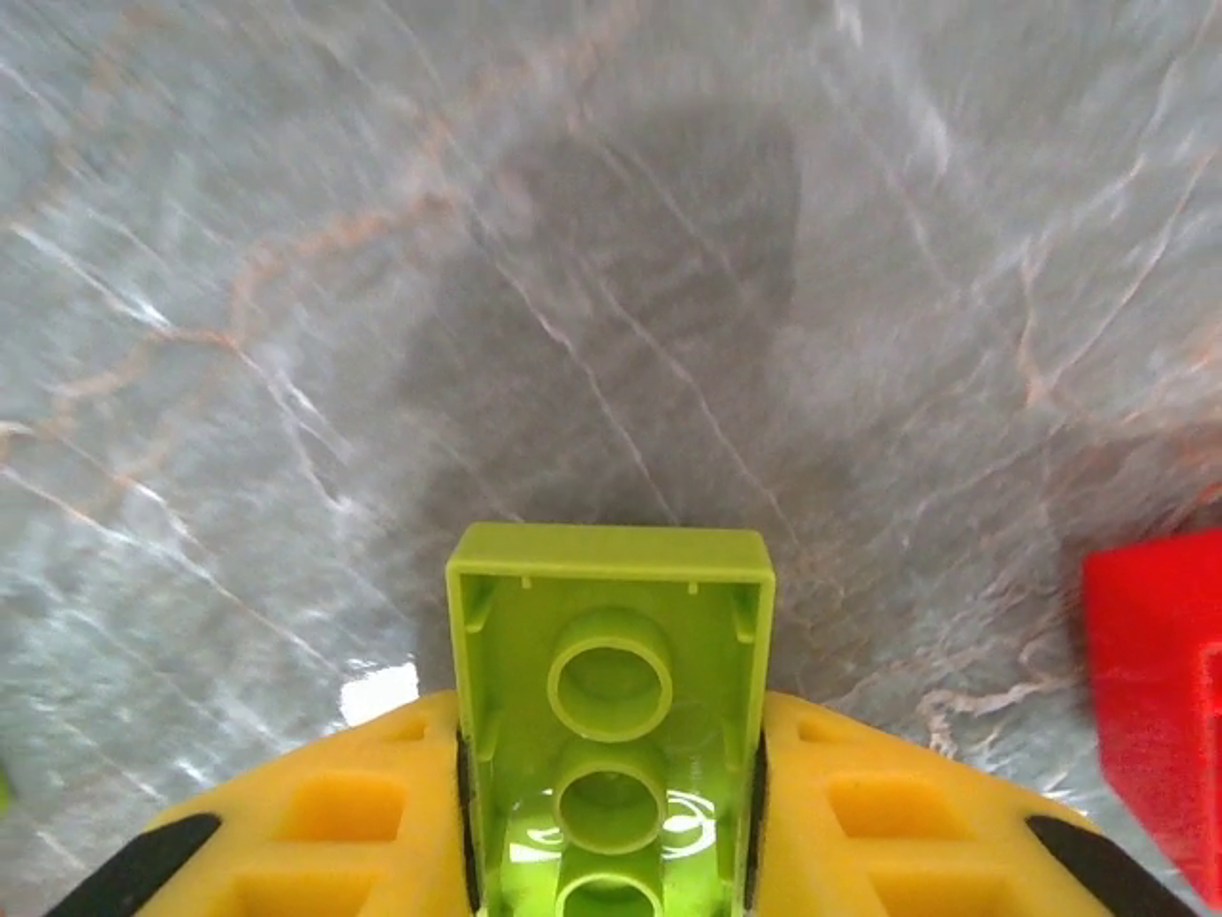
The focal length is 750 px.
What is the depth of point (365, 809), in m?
0.07
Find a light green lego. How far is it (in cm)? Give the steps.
Pixel: (613, 640)
Endpoints: (461, 720), (760, 720)
Apparent span = 760 − 461 = 299 px
Actual span ≈ 3.2 cm
Distance from the camera = focal length × actual span ÷ apparent span = 750 × 3.2 ÷ 299 = 8.0 cm
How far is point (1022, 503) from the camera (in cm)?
8.7
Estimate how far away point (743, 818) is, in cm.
8.2
